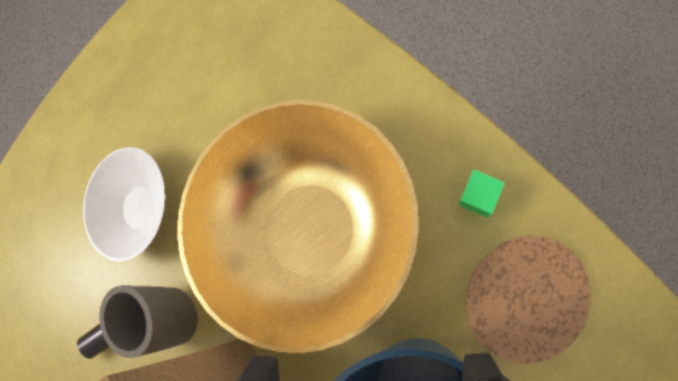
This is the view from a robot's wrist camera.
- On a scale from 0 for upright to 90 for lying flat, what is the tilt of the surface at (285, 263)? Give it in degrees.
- 88°
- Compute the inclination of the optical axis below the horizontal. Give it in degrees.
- 73°
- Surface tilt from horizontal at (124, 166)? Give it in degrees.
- 42°
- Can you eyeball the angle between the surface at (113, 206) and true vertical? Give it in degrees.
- 50°
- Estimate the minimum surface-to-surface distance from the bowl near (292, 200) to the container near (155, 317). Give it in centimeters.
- 3.1cm
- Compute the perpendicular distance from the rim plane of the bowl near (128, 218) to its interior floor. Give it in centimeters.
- 2.3cm
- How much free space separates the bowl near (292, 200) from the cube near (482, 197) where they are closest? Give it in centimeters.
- 3.5cm
